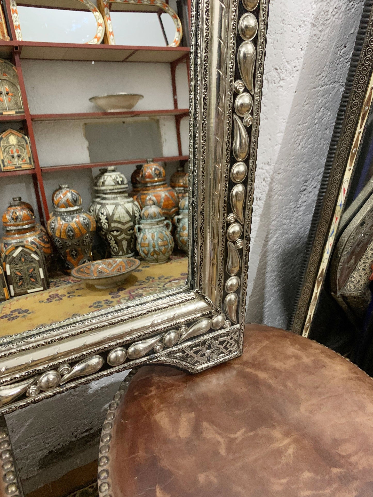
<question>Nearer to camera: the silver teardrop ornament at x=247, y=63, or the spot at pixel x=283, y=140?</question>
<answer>the silver teardrop ornament at x=247, y=63</answer>
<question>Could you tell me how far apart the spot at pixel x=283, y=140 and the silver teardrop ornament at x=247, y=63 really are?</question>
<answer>approx. 27.1 cm</answer>
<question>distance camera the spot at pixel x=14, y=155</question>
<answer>approx. 62.5 cm</answer>
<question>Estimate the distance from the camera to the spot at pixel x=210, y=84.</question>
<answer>approx. 65.7 cm</answer>
